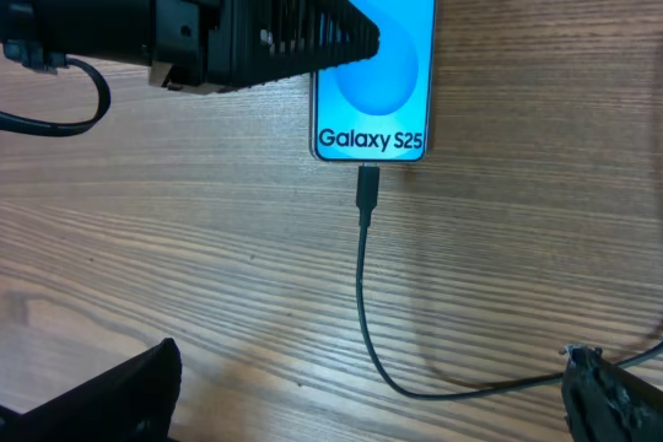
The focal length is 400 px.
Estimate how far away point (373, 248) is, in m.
0.270
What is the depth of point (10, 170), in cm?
41.0
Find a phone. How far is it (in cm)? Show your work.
Pixel: (372, 92)
Edges: (312, 76), (429, 83)
Span in pixels = √((429 - 312)² + (83 - 76)²) = 117 px
Actual span ≈ 7.0 cm
Distance = focal length × actual span / span in pixels = 400 × 7.0 / 117 = 23.9 cm
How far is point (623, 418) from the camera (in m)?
0.073
